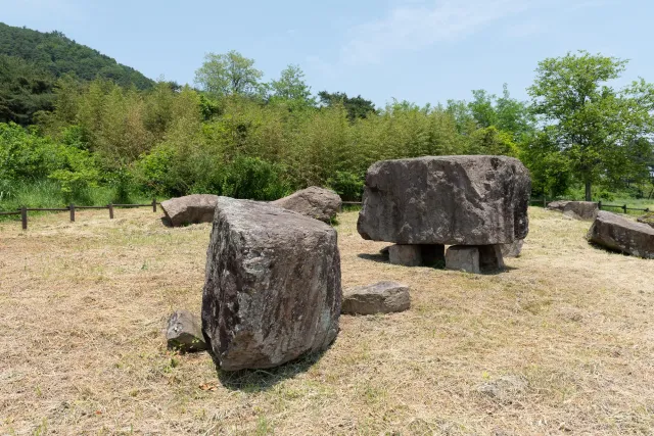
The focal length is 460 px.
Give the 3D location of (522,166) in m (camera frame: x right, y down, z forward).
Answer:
(2.95, -0.77, 6.89)

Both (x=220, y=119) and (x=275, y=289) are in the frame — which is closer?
(x=275, y=289)

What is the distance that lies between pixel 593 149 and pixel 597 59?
4571mm

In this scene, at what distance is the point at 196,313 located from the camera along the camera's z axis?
472 cm

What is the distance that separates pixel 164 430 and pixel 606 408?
9.42ft

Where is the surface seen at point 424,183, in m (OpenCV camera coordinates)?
(1.50, -0.53, 7.05)

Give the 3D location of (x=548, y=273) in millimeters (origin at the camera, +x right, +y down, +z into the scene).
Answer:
(3329, 830, 6887)

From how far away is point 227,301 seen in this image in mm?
3266

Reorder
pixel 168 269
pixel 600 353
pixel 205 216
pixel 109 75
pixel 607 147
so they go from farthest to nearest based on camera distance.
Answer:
pixel 109 75
pixel 607 147
pixel 205 216
pixel 168 269
pixel 600 353

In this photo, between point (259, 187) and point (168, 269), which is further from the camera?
point (259, 187)

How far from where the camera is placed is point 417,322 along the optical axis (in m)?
4.60

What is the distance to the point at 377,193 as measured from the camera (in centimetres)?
761

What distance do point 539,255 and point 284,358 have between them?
22.0ft

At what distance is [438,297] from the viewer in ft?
17.8

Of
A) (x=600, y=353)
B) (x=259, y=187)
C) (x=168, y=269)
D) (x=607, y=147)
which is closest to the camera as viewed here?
(x=600, y=353)

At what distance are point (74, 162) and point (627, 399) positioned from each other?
54.1 ft

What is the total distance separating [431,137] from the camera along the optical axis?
57.1ft

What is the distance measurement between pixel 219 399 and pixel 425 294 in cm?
309

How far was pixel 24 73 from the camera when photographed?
2928cm

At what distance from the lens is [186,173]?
49.7 ft

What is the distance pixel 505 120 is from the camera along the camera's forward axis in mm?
34469

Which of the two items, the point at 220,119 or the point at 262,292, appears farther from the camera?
the point at 220,119

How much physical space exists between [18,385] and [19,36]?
6715 cm
